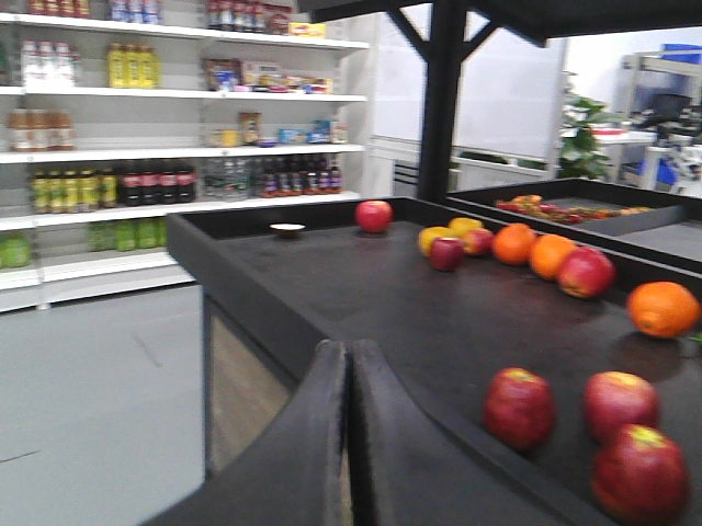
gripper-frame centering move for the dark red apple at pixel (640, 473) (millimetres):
244 right, 269 down
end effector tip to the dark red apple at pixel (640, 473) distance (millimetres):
441
